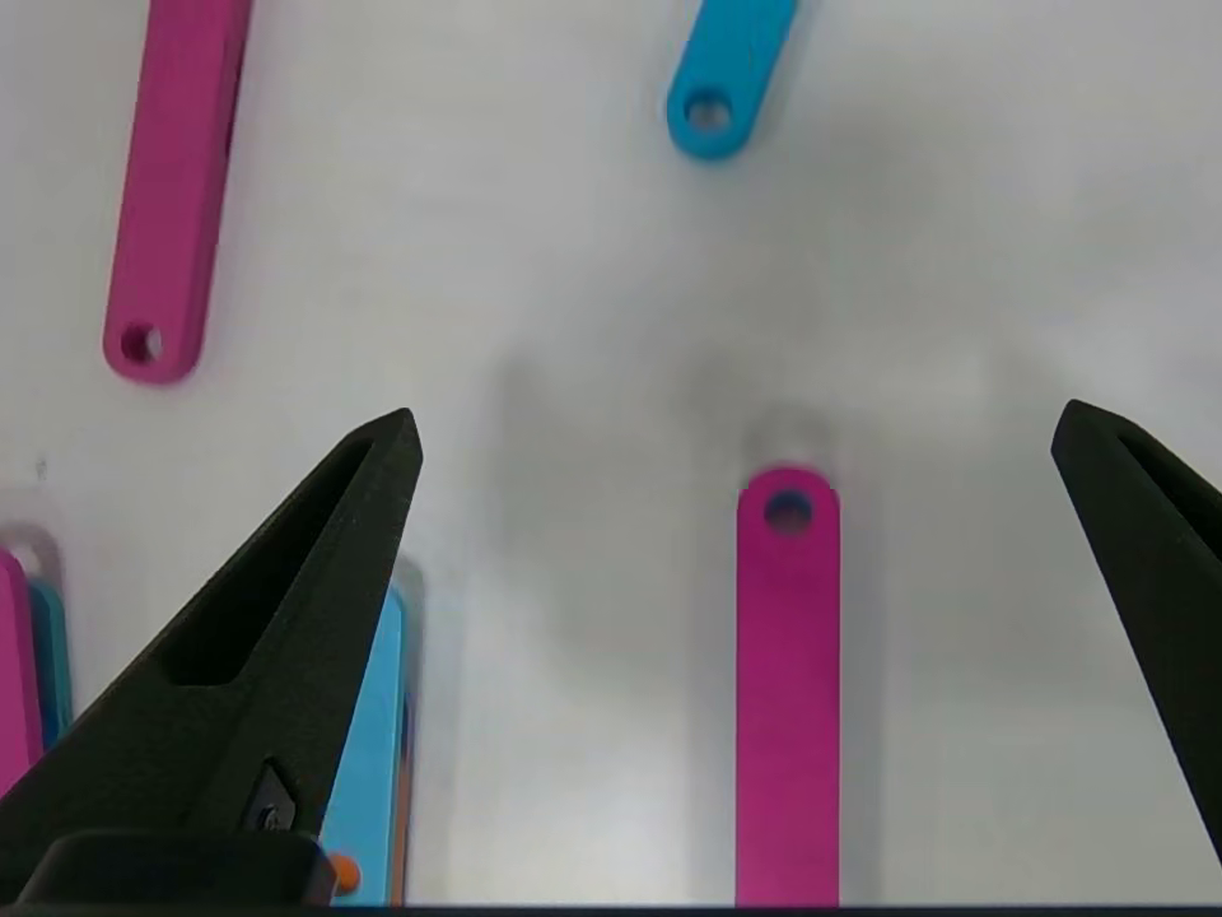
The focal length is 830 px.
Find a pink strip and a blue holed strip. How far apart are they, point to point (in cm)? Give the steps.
Pink strip: pixel (788, 571), depth ≈ 15.8 cm
Blue holed strip: pixel (744, 65), depth ≈ 16.6 cm
Difference across the image ≈ 10.1 cm
Depth difference = 16.6 − 15.8 = 0.8 cm
Distance = √(difference across the image² + depth difference²) = √(10.1² + 0.8²) = 10.1 cm
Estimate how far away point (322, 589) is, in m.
0.092
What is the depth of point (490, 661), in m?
0.173
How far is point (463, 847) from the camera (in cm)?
17.2
